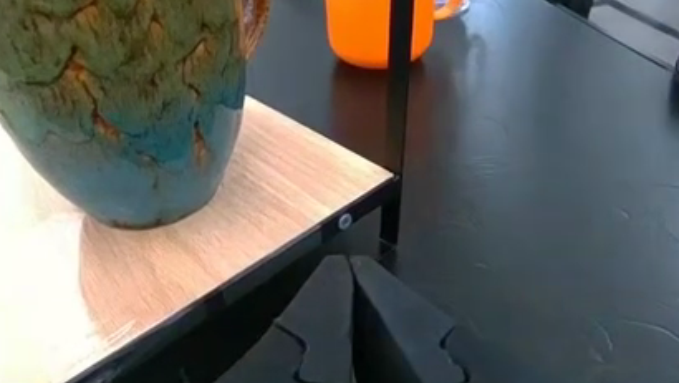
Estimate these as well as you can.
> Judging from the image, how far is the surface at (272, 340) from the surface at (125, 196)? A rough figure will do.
around 6 inches
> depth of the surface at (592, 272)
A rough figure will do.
around 10 inches
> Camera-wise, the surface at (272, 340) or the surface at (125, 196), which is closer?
the surface at (272, 340)
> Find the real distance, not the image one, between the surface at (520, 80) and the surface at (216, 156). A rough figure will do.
around 11 inches
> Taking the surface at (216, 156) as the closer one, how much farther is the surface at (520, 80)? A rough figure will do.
around 8 inches
